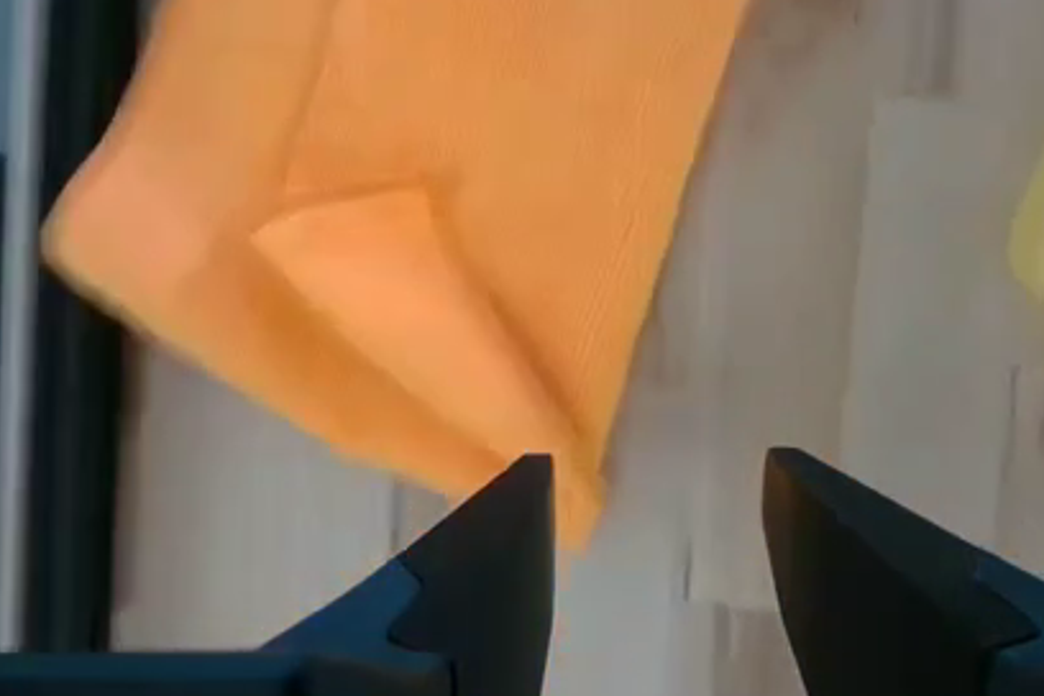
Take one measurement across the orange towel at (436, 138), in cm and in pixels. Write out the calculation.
Real size ≈ 17.0 cm
Edge pixels: (147, 53), (674, 209)
Size in the image = √((674 − 147)² + (209 − 53)²) = 550 px
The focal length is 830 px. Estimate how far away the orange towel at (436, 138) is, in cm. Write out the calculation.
Depth = focal length × real size / size in the image = 830 × 17.0 / 550 = 25.7 cm
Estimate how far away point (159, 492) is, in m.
0.269
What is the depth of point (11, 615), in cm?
26.5
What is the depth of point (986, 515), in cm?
22.8
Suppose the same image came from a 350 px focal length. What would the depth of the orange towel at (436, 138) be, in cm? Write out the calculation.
Depth = focal length × real size / size in the image = 350 × 17.0 / 550 = 10.8 cm
